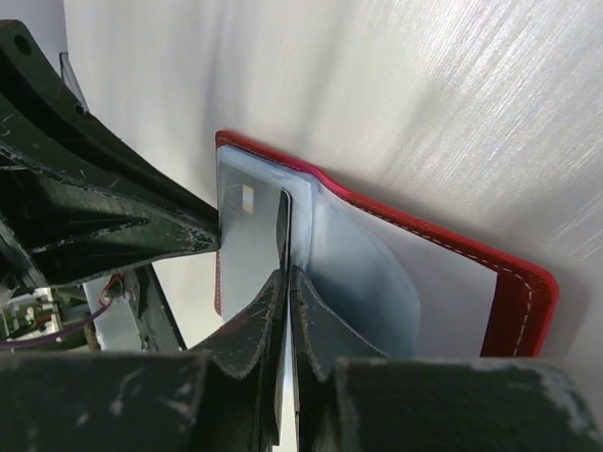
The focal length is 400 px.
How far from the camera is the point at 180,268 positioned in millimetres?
300

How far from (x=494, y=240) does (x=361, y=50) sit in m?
0.064

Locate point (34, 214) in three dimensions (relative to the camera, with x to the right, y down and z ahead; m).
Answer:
(-0.116, -0.005, 0.170)

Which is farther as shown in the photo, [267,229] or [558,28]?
[267,229]

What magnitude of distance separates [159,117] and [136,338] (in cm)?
31.4

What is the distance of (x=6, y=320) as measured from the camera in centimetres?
317.8

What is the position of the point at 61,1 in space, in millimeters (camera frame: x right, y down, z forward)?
(-320, -300, 523)

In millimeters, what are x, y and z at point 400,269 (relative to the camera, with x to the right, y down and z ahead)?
(28, 12, 112)

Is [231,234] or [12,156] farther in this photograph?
[231,234]

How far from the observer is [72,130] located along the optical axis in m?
0.165

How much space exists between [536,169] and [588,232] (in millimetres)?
15

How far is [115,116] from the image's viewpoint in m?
0.371

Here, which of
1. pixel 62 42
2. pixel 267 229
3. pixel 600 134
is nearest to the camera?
pixel 600 134

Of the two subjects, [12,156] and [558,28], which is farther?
[12,156]

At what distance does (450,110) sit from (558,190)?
3.0cm

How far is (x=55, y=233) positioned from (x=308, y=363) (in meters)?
0.154

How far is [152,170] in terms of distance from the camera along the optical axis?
0.605ft

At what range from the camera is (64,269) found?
0.185 meters

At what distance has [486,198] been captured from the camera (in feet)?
0.303

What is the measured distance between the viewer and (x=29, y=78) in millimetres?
153

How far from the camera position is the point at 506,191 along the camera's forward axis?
0.088 metres

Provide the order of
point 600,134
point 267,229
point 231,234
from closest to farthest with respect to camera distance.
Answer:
point 600,134
point 267,229
point 231,234
